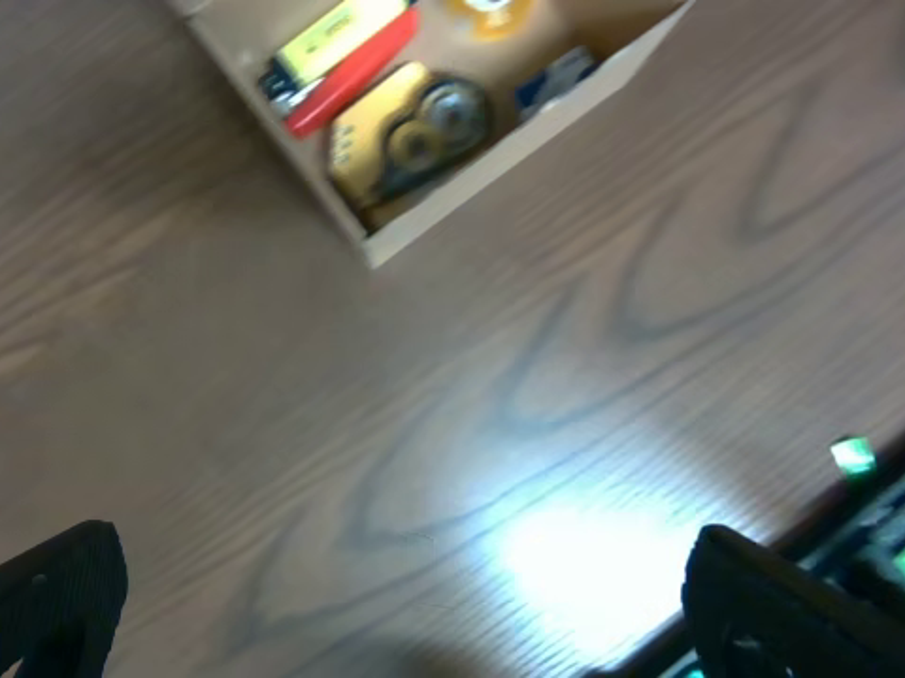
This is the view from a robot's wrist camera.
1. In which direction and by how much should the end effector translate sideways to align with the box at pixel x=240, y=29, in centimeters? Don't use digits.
Eight centimetres left.
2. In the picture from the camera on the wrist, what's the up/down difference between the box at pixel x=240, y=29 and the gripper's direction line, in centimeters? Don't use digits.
Eight centimetres up.
